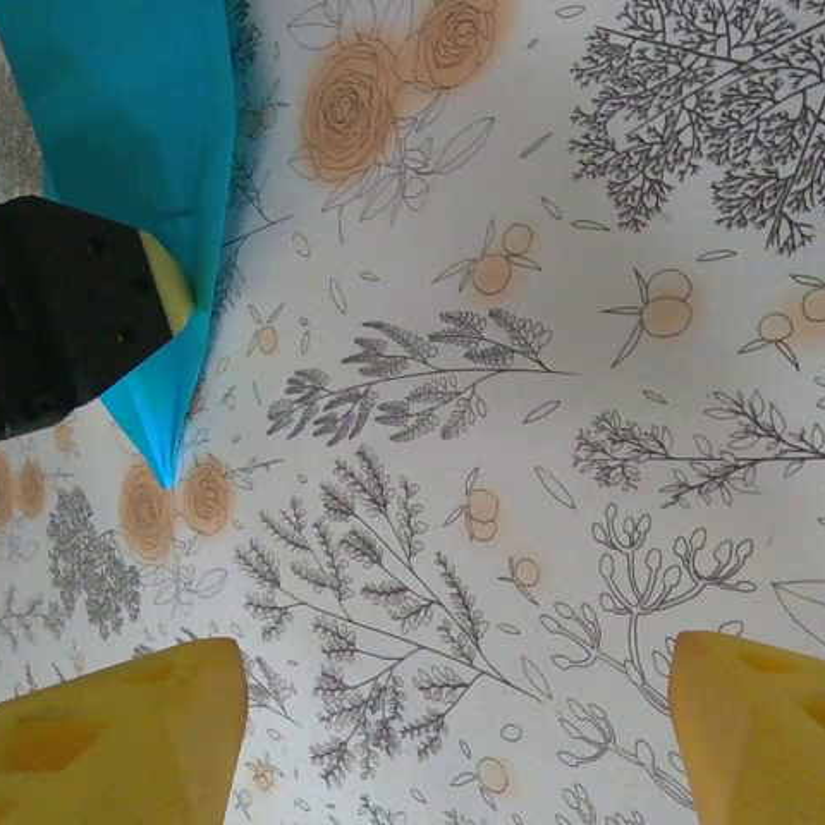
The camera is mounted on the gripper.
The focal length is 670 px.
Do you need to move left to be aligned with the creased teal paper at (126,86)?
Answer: Yes.
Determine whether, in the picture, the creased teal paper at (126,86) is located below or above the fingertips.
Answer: Above.
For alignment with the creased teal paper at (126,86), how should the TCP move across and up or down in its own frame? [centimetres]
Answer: 11.6 centimetres left; 7.7 centimetres up.
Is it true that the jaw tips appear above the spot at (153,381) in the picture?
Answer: No.
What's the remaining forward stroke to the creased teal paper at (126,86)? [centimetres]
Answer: 19.6 centimetres forward.
